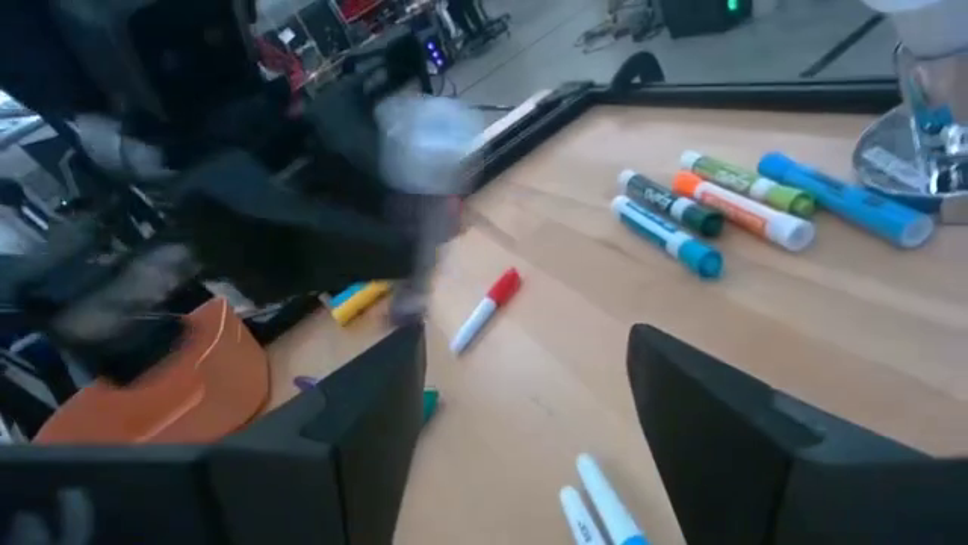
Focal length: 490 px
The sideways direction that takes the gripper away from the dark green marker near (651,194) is left.
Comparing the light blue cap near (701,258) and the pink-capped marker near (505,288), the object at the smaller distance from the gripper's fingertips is the light blue cap.
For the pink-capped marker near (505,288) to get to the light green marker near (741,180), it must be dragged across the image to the right.
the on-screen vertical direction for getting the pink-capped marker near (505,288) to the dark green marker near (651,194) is up
